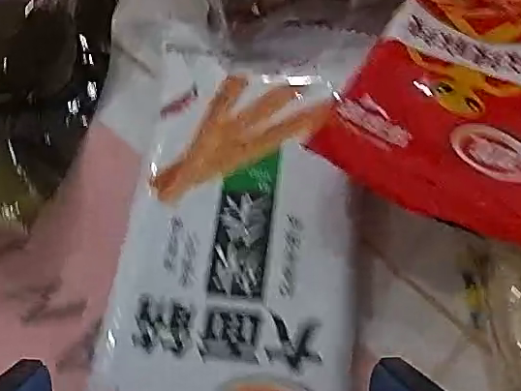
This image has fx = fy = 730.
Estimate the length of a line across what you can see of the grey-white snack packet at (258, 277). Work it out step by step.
Actual size ≈ 5.7 cm
Edge pixels: (119, 263), (354, 287)
Apparent size = √((354 - 119)² + (287 - 263)²) = 236 px
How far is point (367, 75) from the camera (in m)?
0.180
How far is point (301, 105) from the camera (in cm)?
19.1
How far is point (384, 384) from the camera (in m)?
0.130
